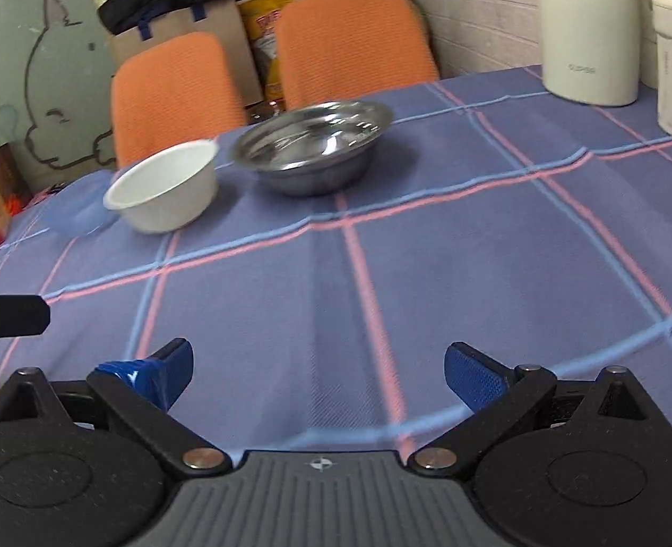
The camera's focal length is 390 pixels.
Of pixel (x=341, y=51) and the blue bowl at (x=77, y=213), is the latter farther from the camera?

no

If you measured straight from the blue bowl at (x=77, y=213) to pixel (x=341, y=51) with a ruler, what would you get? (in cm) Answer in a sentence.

The Euclidean distance from the blue bowl at (x=77, y=213) to pixel (x=341, y=51) measures 71.6 cm.

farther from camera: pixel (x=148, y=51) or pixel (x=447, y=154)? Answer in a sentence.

Looking at pixel (x=148, y=51) and pixel (x=447, y=154), the one further back is pixel (x=148, y=51).

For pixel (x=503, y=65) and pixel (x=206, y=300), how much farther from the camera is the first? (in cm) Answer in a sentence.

The distance from the camera to pixel (x=503, y=65) exceeds that to pixel (x=206, y=300) by 49.4 cm.

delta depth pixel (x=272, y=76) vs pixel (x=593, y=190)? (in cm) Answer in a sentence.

Compared with pixel (x=593, y=190), pixel (x=272, y=76) is farther from the lens by 88.8 cm.

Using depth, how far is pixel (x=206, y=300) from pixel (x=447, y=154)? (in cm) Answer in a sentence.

The distance separating pixel (x=206, y=300) and pixel (x=447, y=154) is roughly 23.4 cm.

